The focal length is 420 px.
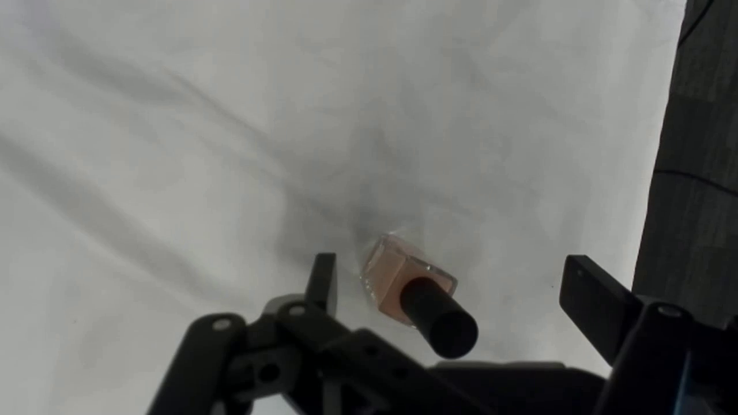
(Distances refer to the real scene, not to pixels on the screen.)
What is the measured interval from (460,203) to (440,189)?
0.01 meters

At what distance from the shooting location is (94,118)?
0.18 metres

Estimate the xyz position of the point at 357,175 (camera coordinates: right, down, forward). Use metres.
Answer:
(-0.007, -0.017, 0.206)

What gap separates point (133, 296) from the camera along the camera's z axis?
194 millimetres

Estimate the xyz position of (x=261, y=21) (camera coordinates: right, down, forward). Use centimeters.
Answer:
(-4.8, -8.3, 18.5)

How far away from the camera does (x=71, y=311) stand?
0.622ft

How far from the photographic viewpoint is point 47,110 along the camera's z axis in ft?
0.57

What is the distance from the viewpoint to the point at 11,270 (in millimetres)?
182

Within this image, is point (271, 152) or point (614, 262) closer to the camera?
point (271, 152)

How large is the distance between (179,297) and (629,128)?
24.9 cm

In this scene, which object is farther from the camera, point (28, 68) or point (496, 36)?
point (496, 36)

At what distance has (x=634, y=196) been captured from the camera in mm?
241

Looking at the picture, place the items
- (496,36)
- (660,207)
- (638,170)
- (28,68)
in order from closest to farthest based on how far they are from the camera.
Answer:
(28,68)
(496,36)
(638,170)
(660,207)

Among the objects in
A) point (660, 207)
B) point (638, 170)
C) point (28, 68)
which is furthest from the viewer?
point (660, 207)

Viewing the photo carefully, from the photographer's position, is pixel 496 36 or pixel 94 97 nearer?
pixel 94 97

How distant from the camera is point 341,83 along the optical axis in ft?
0.65

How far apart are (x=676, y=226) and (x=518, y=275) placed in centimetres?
132.0

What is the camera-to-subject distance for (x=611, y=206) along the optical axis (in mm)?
239

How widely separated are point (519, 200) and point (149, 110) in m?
0.18

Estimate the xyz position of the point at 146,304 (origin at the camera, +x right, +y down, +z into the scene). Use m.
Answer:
(-0.104, 0.044, 0.196)

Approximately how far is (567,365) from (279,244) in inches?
7.29

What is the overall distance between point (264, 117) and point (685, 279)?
152.7 centimetres

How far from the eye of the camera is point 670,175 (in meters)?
1.23
